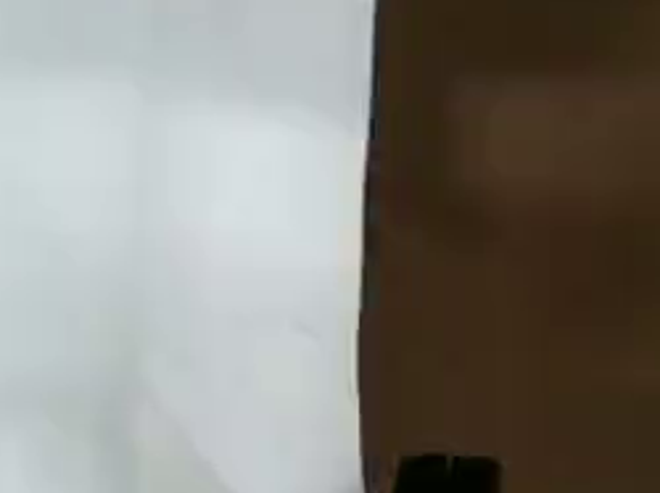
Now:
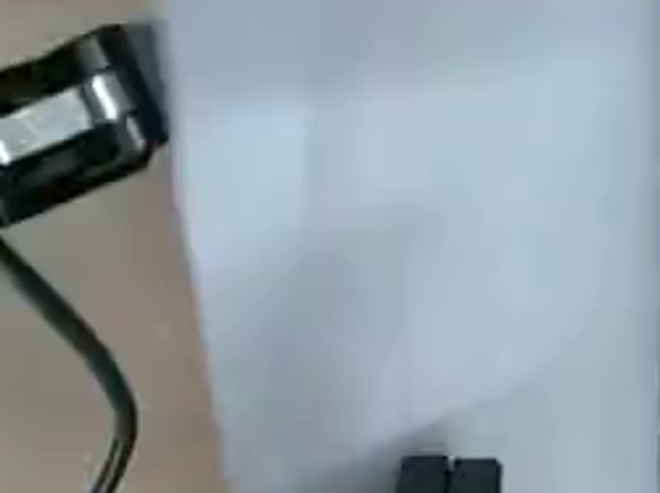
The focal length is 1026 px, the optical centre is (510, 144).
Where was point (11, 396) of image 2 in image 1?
out of view
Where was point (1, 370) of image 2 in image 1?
out of view
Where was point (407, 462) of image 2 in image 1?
on the gripper
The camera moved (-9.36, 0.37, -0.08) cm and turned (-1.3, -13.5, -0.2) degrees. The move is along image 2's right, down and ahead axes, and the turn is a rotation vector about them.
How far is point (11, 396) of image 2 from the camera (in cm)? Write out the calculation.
In image 1: out of view, so can't triangulate
Depth ≈ 41.6 cm
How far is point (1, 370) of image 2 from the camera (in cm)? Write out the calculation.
In image 1: out of view, so can't triangulate
Depth ≈ 41.4 cm
